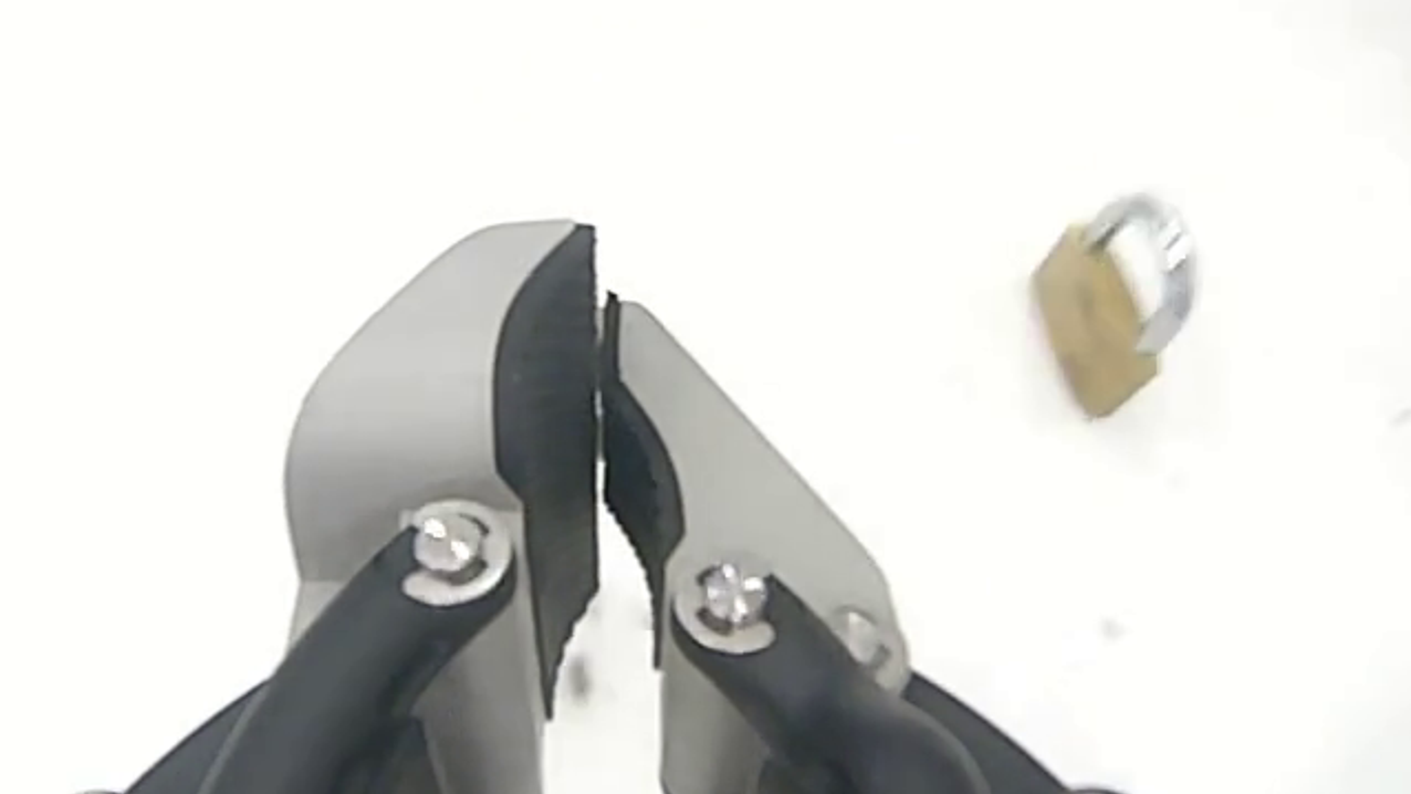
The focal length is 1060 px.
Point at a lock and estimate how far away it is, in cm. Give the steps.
Position in the image: (1122, 317)
Edge pixels: (1085, 222), (1158, 369)
Apparent size = √((1158 - 1085)² + (369 - 222)²) = 164 px
Real size ≈ 4.1 cm
Distance = focal length × real size / apparent size = 1060 × 4.1 / 164 = 26.5 cm
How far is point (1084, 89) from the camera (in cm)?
33.2
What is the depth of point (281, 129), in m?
0.32
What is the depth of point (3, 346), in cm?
29.5
